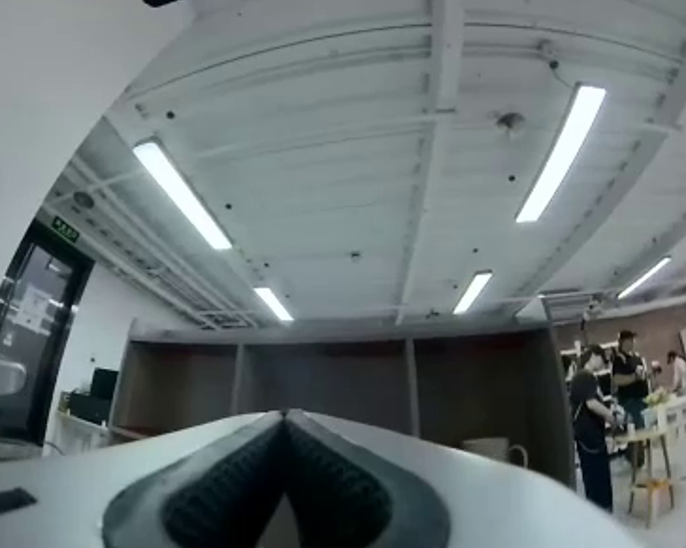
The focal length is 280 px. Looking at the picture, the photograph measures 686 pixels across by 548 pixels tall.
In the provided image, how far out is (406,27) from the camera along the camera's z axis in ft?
4.272

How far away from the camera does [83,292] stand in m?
2.628

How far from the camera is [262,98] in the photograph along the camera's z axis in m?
1.618

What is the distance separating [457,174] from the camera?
7.445ft

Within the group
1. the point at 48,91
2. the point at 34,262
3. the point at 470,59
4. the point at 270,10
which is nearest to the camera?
the point at 48,91

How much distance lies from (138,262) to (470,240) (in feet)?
13.389

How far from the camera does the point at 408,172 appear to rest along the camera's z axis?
7.414 feet

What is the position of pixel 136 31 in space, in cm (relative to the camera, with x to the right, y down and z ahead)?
(-70.3, -90.5, 66.4)

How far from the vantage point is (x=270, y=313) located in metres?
4.640

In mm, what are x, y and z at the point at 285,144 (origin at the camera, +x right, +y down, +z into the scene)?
(-399, -964, 1951)

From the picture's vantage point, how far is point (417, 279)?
3785 mm

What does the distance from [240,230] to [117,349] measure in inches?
100.30

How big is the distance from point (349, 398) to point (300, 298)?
3773mm

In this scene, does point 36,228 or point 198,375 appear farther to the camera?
point 36,228

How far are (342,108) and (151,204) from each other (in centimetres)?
198.1

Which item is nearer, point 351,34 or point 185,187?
point 351,34

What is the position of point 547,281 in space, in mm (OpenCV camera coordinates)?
(3067, 113, 3947)

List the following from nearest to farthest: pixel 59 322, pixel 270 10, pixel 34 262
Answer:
1. pixel 270 10
2. pixel 34 262
3. pixel 59 322

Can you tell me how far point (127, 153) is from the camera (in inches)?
68.80

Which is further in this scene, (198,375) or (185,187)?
(185,187)

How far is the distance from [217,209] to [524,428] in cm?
272.1

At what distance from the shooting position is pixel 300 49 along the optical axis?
137.3cm

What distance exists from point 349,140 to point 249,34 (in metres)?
0.977
